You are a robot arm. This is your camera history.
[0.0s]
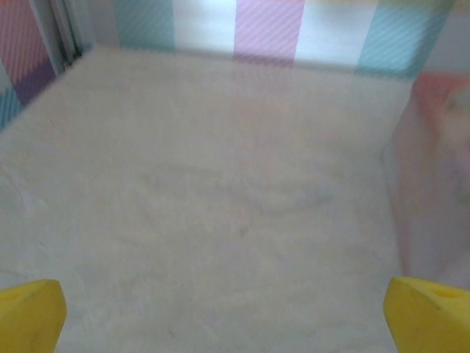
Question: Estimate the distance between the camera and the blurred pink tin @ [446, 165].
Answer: The blurred pink tin @ [446, 165] appears at a camera distance of 19.7 centimeters.

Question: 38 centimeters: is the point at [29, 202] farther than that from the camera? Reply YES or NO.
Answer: NO

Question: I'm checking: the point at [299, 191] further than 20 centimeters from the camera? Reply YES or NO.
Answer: YES

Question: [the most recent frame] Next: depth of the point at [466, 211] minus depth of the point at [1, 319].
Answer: The depth offset of the point at [466, 211] relative to the point at [1, 319] is 10.3 centimeters.

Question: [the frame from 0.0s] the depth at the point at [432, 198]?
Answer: The range from the camera to the point at [432, 198] is 20.8 centimeters.

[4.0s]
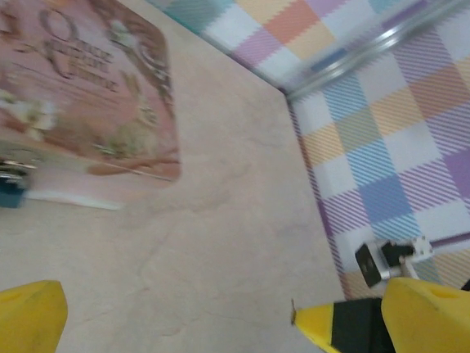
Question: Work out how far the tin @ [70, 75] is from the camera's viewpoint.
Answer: The distance between the lens and the tin @ [70, 75] is 22.3 centimeters.

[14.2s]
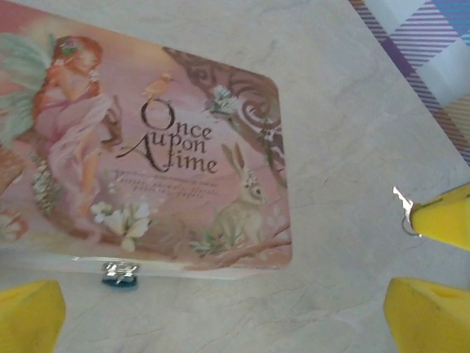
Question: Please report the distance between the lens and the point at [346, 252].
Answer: From where the picture was taken, the point at [346, 252] is about 37.2 centimeters away.

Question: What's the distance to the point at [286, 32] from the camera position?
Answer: The point at [286, 32] sits 49.0 centimeters from the camera.

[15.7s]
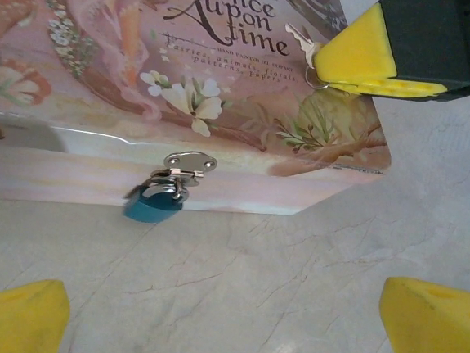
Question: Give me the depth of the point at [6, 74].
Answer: The depth of the point at [6, 74] is 10.2 centimeters.

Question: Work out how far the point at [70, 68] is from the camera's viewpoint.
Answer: The distance from the camera to the point at [70, 68] is 11.5 centimeters.

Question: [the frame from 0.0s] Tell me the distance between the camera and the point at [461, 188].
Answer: The point at [461, 188] is at a depth of 17.8 centimeters.

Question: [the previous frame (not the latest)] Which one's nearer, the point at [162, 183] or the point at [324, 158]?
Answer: Of the point at [162, 183] and the point at [324, 158], nearest the camera position is the point at [162, 183].

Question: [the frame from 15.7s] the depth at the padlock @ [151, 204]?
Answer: In camera coordinates, the padlock @ [151, 204] has a depth of 15.9 centimeters.

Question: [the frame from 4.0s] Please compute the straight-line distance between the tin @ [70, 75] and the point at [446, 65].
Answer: Between the tin @ [70, 75] and the point at [446, 65], the distance is 73.5 centimeters.

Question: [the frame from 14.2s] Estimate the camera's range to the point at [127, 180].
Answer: Measured from the camera, the point at [127, 180] is 21.1 centimeters away.

